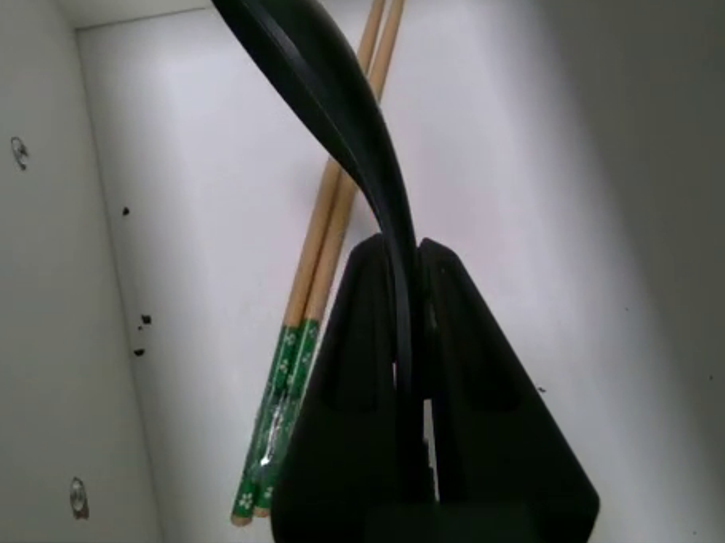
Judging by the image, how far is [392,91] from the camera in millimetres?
225

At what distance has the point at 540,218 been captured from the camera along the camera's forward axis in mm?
214

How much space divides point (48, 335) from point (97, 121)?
4.30 inches

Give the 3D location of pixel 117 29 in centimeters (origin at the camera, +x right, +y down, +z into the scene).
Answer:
(-10.7, -10.6, 22.5)

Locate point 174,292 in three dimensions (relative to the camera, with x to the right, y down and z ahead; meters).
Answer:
(-0.074, 0.008, 0.203)

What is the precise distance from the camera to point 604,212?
21.1 centimetres

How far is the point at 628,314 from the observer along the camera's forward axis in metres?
0.207

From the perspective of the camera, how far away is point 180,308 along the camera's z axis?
20.2 cm

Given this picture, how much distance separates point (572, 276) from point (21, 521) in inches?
7.67

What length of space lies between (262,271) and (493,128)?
0.114 metres

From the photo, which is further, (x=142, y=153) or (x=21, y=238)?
(x=142, y=153)

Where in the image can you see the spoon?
(322, 93)

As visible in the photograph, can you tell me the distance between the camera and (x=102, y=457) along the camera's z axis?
158 mm

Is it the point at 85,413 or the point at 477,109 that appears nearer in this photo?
the point at 85,413

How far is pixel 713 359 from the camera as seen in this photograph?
0.207m

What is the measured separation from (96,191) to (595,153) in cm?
20.3

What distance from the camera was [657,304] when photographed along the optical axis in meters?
0.207
